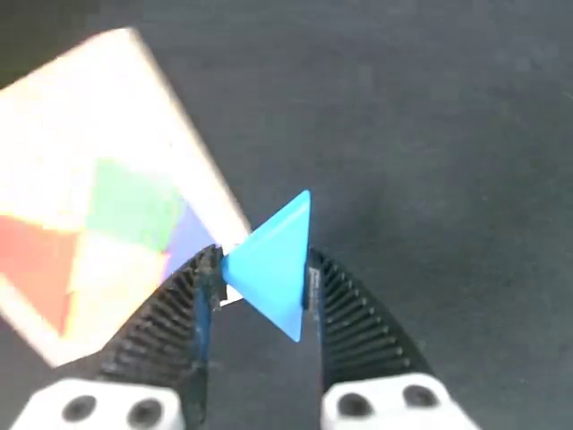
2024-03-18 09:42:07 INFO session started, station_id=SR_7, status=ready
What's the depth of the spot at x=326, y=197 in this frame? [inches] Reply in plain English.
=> The depth is 7.2 in.
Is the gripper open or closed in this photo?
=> Closed on a blue piece
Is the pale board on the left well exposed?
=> No, it is overexposed, with parts of it washed out to near white.
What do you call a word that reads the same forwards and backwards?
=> A palindrome
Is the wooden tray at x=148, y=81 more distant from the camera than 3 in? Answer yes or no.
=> Yes
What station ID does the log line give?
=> SR_7
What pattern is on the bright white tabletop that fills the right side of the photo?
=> The surface on the right side is dark, nearly black, rather than bright white.
